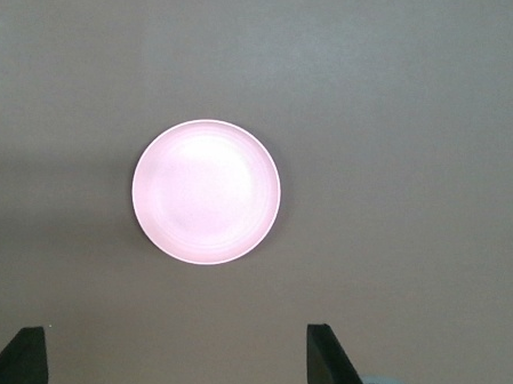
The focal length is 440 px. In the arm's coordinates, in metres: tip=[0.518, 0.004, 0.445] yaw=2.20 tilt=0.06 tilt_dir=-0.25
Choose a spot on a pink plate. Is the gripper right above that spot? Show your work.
Pink plate: pixel (207, 180)
Where the gripper would land: (209, 168)
Error right in the image ≈ -0.003 m
Error up in the image ≈ -0.016 m
Image right, in the arm's axes = (cos(yaw), sin(yaw)) = (cos(2.20), sin(2.20)) = (-0.589, 0.808)
Image up, in the arm's axes = (-sin(yaw), cos(yaw)) = (-0.808, -0.589)
Move = error right × image right + error up × image up = -0.003 × (-0.589, 0.808) + (-0.016) × (-0.808, -0.589) = (0.015, 0.007) m
Target = tip + move = (0.518, 0.004) + (0.015, 0.007) = (0.533, 0.011) m
Length of the move = √(0.015² + 0.007²) = 0.017 m
Lined up (within 0.02 m)? 0.017 < 0.02, so yes
